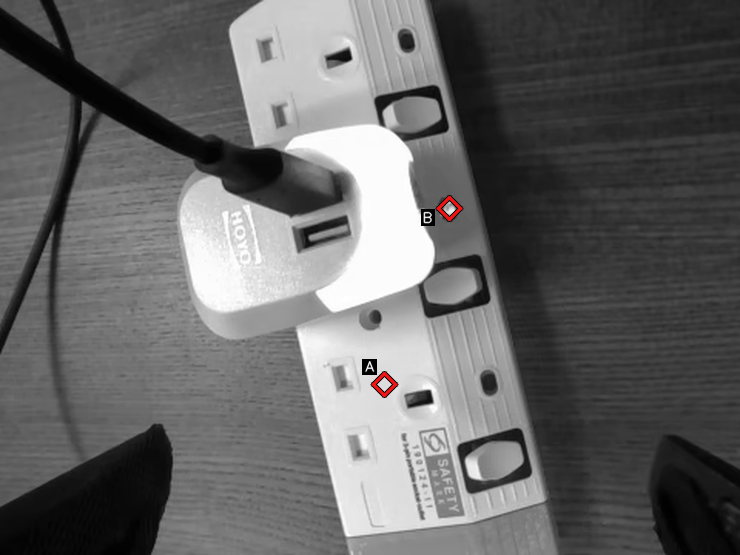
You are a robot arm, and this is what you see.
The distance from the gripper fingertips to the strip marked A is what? roughly 60 millimetres
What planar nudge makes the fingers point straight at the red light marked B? 11 millimetres to the right, 26 millimetres up
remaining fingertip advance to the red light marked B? roughly 76 millimetres
